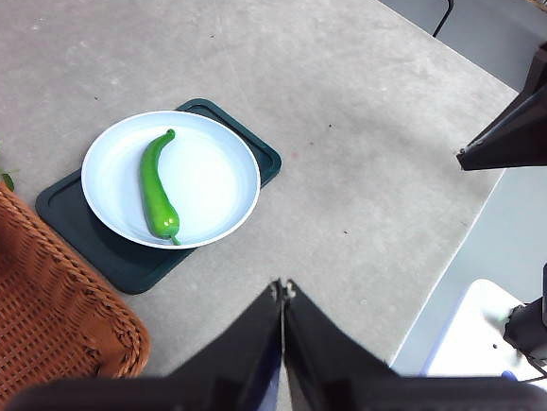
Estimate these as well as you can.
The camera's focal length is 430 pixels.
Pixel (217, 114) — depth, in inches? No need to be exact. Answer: roughly 24 inches
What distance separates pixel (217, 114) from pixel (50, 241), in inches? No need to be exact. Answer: roughly 11 inches
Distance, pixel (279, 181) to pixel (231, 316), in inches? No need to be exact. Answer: roughly 8 inches
